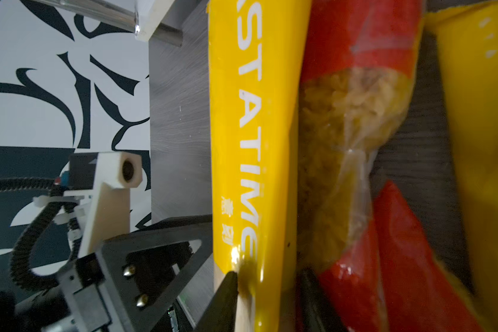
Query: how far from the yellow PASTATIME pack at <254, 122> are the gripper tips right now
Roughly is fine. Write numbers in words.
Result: Seven centimetres
